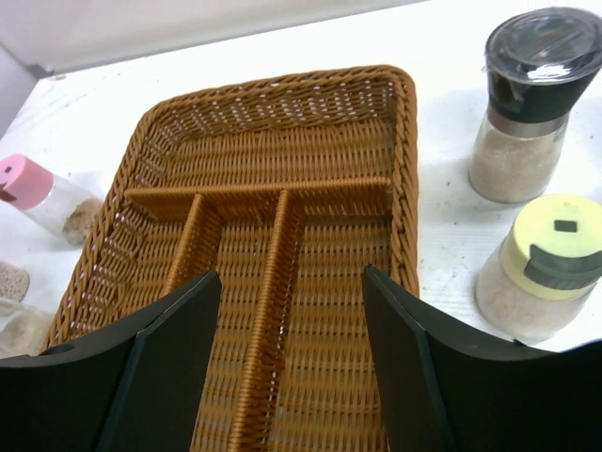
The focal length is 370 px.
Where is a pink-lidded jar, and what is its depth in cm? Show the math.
Pixel: (66, 209)
Opposite edges: (32, 219), (56, 176)
Size in the image = sqrt((56 - 32)**2 + (219 - 176)**2) = 49 px
Actual size ~ 5.2 cm
Distance from the camera = focal length * actual size / size in the image = 370 * 5.2 / 49 = 39.3 cm
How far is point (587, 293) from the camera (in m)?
0.194
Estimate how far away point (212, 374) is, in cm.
30.3
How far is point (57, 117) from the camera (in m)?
0.586
